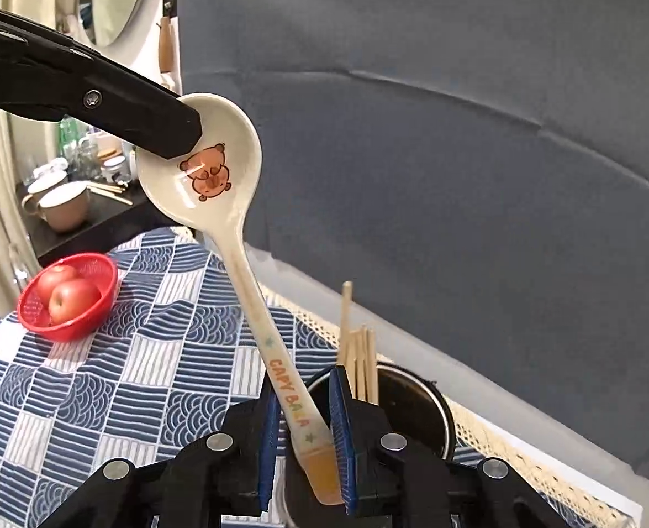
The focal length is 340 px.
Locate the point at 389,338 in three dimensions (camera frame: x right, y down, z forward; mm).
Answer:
(91, 102, 460)

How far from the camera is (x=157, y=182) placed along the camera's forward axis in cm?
10.0

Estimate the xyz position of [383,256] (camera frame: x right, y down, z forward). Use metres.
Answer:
(0.075, -0.010, 0.430)

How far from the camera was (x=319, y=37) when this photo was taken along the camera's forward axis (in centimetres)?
33.6

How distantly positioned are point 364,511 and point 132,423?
357 mm

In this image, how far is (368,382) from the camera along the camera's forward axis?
21.4 centimetres

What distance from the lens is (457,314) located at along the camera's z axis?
391mm

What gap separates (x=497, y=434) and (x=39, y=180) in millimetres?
985

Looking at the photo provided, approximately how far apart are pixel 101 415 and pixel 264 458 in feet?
1.201

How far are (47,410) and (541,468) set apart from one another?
621 millimetres

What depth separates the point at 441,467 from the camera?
2.50 inches

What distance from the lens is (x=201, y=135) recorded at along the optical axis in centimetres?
10.1

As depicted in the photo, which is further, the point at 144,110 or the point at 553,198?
the point at 553,198

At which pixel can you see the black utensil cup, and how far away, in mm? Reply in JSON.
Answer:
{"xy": [416, 418], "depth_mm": 211}

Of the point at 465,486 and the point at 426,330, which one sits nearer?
the point at 465,486

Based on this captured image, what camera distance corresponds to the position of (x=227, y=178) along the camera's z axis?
108 millimetres

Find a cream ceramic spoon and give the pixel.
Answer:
(239, 252)

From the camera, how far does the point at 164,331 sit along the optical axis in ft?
1.406

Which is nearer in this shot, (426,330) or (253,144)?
(253,144)
